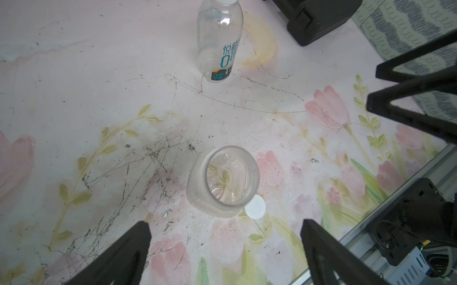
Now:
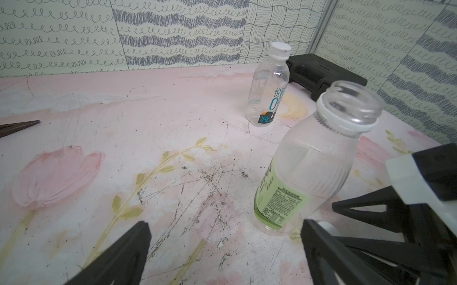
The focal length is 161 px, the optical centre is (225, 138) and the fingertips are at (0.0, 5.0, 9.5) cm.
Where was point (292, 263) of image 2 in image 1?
[223, 222]
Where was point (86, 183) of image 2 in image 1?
[25, 175]
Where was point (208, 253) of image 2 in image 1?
[154, 223]
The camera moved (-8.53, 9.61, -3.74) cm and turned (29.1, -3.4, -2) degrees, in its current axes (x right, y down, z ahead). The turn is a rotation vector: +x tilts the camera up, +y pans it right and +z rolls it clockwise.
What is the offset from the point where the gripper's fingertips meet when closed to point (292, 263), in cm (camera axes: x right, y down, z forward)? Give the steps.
Same point in image 1: (223, 222)
Lens distortion: small
With the camera's turn undone = (223, 222) rotated by (-29.1, 3.4, 2) degrees = (228, 383)
Shift in y = 383 − 263 = 120 px
Pixels from centre = 383 − 138 = 245 px
Depth = (focal length × move down − pixels from centre × move ahead) / shift = (161 × 9.61 − 245 × (-3.74)) / 120 = (1547.21 − (-916.3)) / 120 = 2463.51 / 120 = 20.5 cm
Right of the camera ≈ 8.6 cm
Down from the camera ≈ 15.1 cm
Offset = (right, down, depth) − fingertips = (8.6, 15.1, 20.5) − (0.0, 5.0, 9.5) = (8.6, 10.1, 11.0) cm
Between the fingers? no
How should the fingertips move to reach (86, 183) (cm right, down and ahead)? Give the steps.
Same point in image 1: (25, 175)
Lens distortion: small
With the camera's turn undone = (25, 175) rotated by (-29.1, 3.4, 2) degrees = (-5, 265)
Shift in x = -5 − 86 = -91 px
Pixels from centre = -5 − 225 = -230 px
Depth = (focal length × move right − pixels from centre × move ahead) / shift = (161 × (-8.53) − (-230) × (-3.74)) / (-91) = (-1373.33 − 860.2) / (-91) = -2233.53 / (-91) = 24.5 cm
Right of the camera ≈ -21.2 cm
Down from the camera ≈ 6.6 cm
Offset = (right, down, depth) − fingertips = (-21.2, 6.6, 24.5) − (0.0, 5.0, 9.5) = (-21.2, 1.6, 15.0) cm
Between the fingers? no
